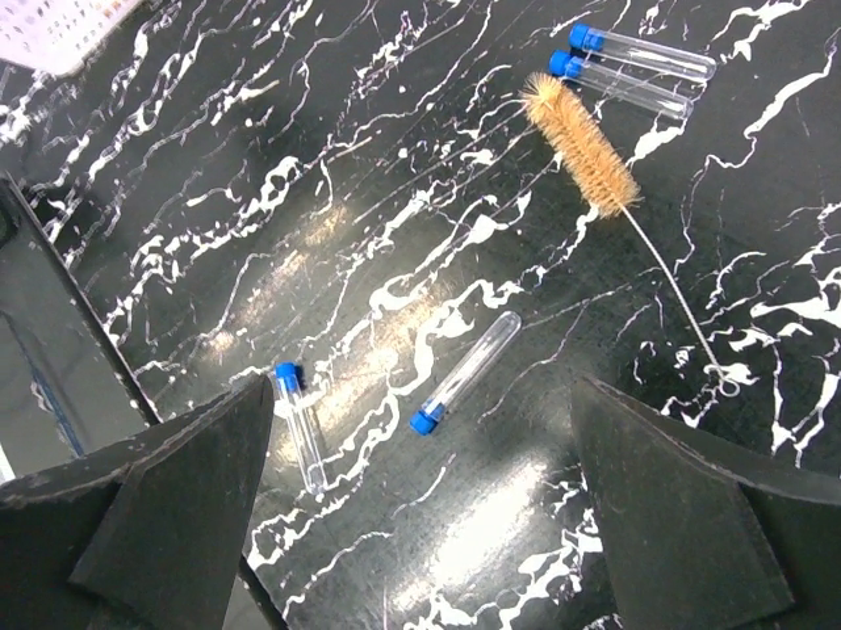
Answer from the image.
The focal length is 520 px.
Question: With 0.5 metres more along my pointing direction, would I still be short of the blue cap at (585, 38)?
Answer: no

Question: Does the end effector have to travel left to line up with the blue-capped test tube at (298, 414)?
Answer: yes

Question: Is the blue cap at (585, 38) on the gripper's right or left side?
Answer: right

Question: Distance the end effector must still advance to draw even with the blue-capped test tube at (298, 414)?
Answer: about 3.5 inches

